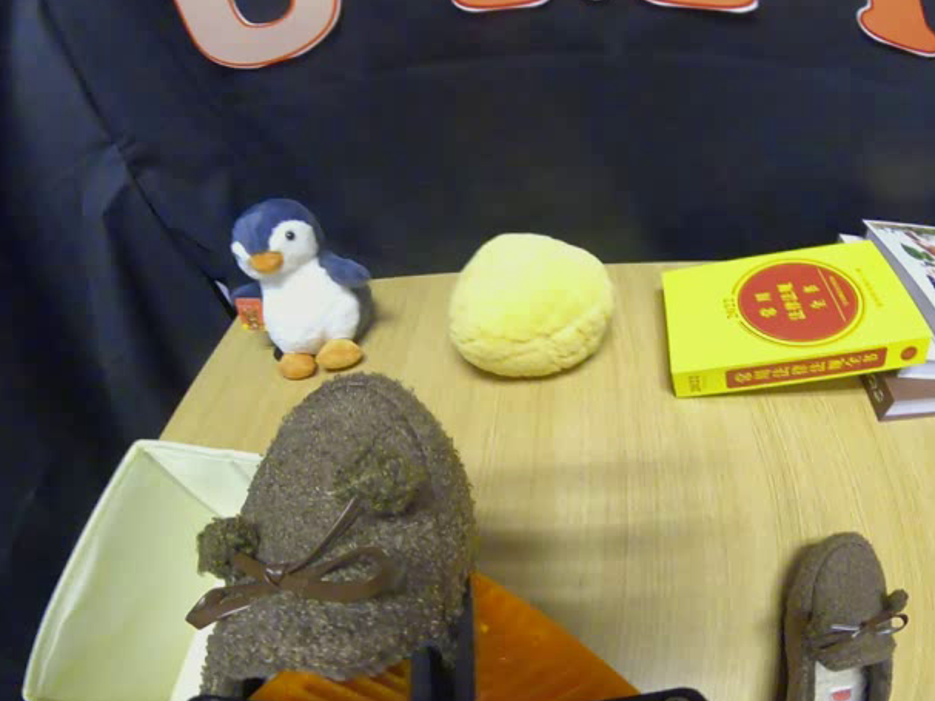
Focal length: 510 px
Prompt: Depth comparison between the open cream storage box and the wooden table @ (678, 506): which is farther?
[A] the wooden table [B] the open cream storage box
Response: A

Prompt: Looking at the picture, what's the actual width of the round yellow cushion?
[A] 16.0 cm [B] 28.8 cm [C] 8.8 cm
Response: A

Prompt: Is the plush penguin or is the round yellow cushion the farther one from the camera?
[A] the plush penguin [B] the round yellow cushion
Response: A

